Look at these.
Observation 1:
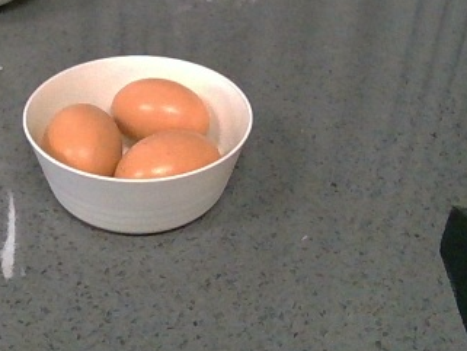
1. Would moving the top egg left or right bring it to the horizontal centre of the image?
Right.
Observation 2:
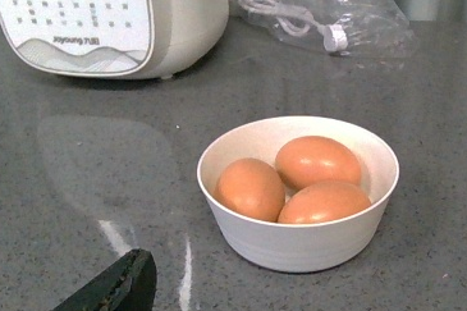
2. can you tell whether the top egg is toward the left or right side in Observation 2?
Right.
